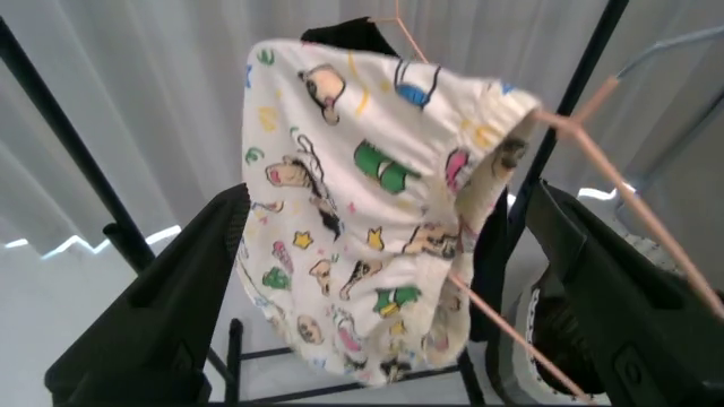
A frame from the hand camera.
greater camera distance (the point at column 171, row 211, the point at column 134, row 87): point at column 171, row 211
the point at column 143, row 173 depth estimate (metres): 1.23
depth of the point at column 501, row 63 (metres): 1.17
depth to the point at column 49, row 318 (metres): 1.23
